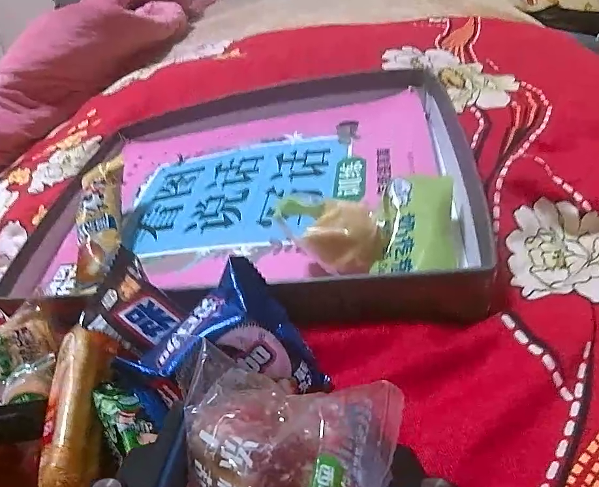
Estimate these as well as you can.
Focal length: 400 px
**Where along the depth axis is the spot at (160, 192), counting from the camera?**
30.2 centimeters

**Give an estimate of the distance between the spot at (498, 198) and the spot at (581, 371).**
11.0 centimeters

**Give me the range from the camera to the spot at (6, 175).**
43.7 centimeters

**Measured from the camera, is the spot at (581, 371) farther than the spot at (98, 241)?**
no

**Along the viewing direction, how far away is the spot at (81, 213)?**
23.9 centimeters

**Estimate the real-world distance between the spot at (98, 241) and the spot at (81, 213).**
3.1 centimeters

**Say the depth of the spot at (498, 198).**
20.6 centimeters

**depth of the spot at (438, 164)**
23.6 centimeters

